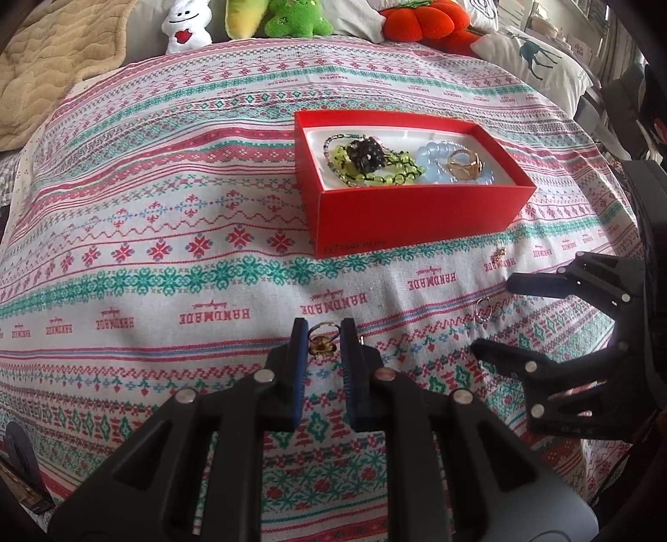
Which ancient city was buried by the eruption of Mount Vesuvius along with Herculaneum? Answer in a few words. Pompeii
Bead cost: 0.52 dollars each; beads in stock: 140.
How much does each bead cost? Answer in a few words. 0.52 dollars
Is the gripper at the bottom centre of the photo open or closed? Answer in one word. Closed
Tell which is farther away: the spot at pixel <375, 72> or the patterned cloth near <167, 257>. The spot at pixel <375, 72> is further away.
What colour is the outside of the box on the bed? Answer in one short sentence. The outside of the box is red.
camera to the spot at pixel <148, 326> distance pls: About 11.9 centimeters from the camera.
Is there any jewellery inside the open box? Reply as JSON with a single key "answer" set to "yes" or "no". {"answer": "yes"}
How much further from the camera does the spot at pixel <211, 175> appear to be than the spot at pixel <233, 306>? That's about 4.7 centimeters.
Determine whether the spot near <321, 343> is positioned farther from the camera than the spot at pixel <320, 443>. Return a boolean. true
